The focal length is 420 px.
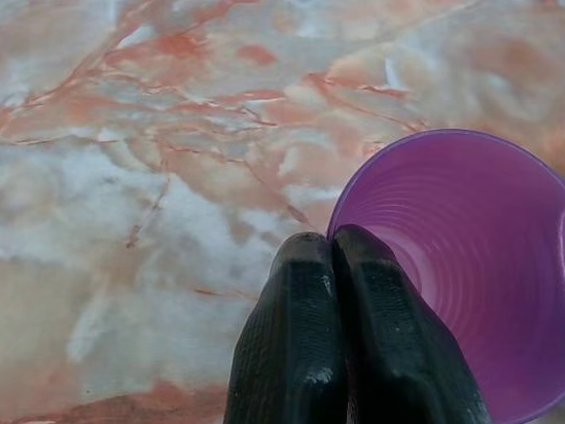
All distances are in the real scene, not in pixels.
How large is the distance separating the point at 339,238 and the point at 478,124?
202 mm

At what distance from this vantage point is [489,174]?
0.125 metres

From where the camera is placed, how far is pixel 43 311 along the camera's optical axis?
176 millimetres

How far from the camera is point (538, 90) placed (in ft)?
0.905

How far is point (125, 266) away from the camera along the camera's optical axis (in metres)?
0.188

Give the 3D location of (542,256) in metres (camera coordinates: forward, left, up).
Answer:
(0.119, -0.077, -0.013)

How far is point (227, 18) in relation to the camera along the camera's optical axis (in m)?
0.300

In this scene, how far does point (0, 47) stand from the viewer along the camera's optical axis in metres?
0.269

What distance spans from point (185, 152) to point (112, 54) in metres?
0.101

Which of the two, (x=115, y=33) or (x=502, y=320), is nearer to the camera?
(x=502, y=320)

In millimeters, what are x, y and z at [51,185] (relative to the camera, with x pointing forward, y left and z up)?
(211, 117, 13)

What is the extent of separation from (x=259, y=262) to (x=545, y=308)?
11.6 centimetres

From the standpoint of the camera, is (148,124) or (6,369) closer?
(6,369)

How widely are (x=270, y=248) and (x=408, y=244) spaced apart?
0.216 ft

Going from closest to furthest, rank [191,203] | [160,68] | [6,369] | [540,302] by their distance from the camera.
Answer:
[540,302]
[6,369]
[191,203]
[160,68]

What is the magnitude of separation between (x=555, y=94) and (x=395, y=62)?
0.363 feet

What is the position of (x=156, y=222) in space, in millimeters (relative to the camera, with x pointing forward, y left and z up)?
(202, 61, -5)

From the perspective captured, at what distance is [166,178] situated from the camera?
217mm

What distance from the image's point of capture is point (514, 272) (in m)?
0.131

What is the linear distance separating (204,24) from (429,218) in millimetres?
226

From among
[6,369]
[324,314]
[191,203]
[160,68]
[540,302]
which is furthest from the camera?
[160,68]

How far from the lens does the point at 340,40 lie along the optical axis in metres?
0.292

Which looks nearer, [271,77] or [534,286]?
[534,286]
